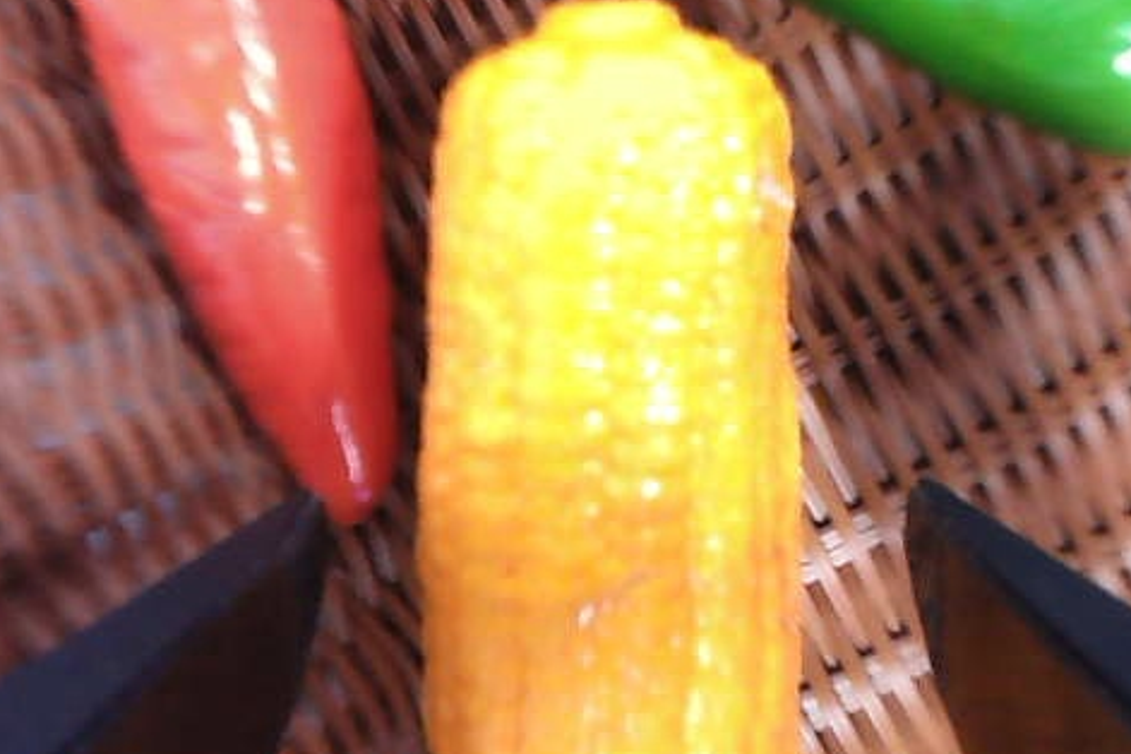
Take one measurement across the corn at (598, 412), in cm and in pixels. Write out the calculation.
True span ≈ 4.5 cm
Edge pixels: (422, 413), (797, 411)
Span in the image = √((797 - 422)² + (413 - 411)²) = 375 px
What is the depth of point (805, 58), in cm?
16.4
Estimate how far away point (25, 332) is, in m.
0.140
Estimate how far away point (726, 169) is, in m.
0.119
